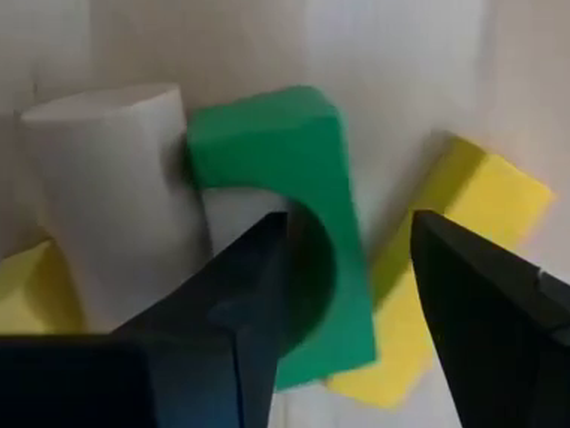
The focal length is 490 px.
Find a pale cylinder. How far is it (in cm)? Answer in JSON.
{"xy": [123, 213], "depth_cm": 9.1}
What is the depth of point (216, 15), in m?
0.107
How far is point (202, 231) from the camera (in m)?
0.101
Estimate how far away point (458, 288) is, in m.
0.082
